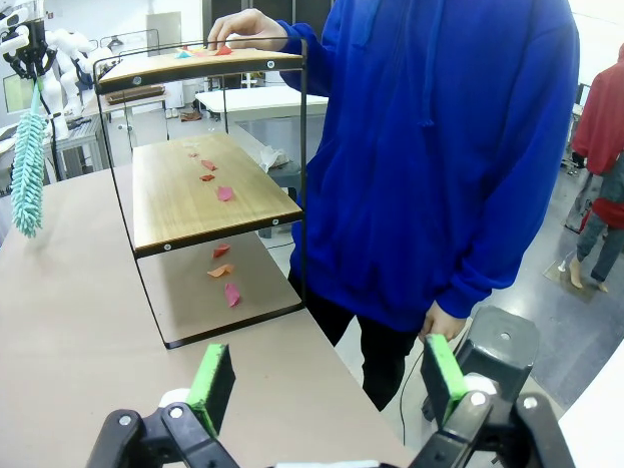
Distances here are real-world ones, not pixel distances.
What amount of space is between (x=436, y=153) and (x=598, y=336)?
6.000ft

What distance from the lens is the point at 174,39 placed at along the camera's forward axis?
5.322 metres

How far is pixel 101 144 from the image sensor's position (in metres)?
2.111

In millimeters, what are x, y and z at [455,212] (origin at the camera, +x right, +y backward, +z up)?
(187, -445, 28)

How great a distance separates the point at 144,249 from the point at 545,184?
462 mm

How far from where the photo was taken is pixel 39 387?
0.356 m

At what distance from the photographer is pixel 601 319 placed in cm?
154.3

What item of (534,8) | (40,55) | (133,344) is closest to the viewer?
(534,8)

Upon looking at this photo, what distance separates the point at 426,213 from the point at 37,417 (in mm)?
581

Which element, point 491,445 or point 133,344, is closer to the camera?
point 491,445

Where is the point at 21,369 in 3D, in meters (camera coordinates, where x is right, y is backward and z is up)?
(-0.423, -0.373, -0.193)

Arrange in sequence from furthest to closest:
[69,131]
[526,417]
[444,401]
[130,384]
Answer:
[69,131]
[130,384]
[444,401]
[526,417]

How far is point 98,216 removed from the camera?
745 millimetres

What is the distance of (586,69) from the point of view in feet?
11.152

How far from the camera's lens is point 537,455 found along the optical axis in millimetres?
70

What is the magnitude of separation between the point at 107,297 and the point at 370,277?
435 millimetres

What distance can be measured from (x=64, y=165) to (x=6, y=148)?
516mm

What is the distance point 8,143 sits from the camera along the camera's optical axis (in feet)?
5.755

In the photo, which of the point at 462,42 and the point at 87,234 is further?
the point at 87,234

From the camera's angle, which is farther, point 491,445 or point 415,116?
point 415,116

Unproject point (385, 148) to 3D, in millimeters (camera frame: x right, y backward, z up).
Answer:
(98, -469, 115)

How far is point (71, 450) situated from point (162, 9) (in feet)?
21.436

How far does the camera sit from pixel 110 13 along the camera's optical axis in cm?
437.5
